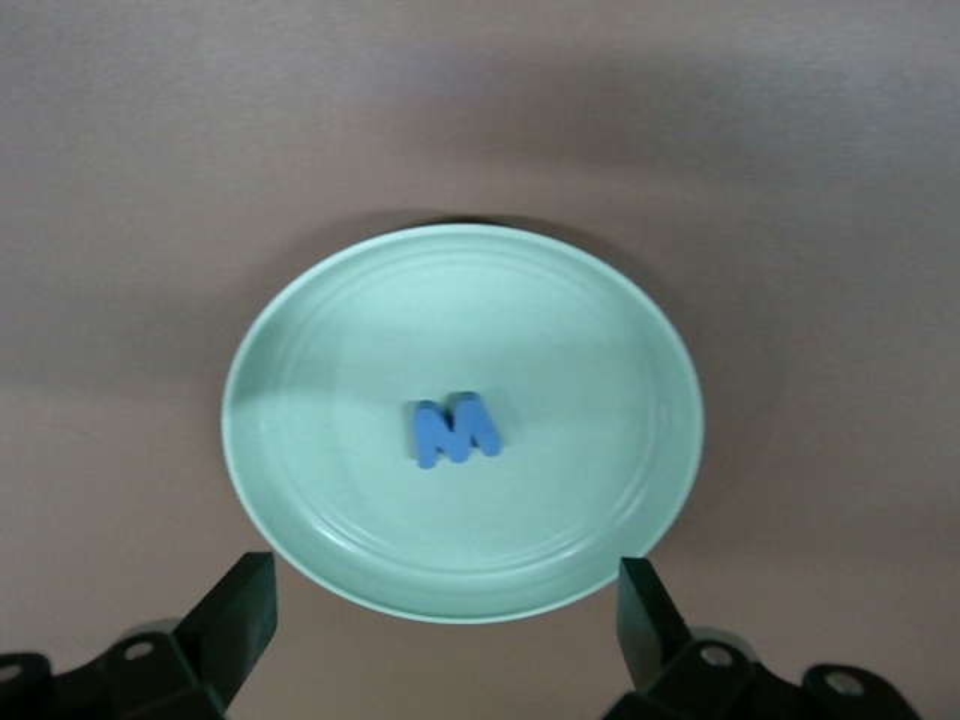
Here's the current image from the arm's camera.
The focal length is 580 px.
Query: Would a straight-line move of 4 cm from the gripper's fingertips be too short to reach the blue letter?
Result: Yes
Query: For the blue letter to reach the mint green plate at pixel column 435, row 311, which vertical direction in the image does it need to move?
Result: up
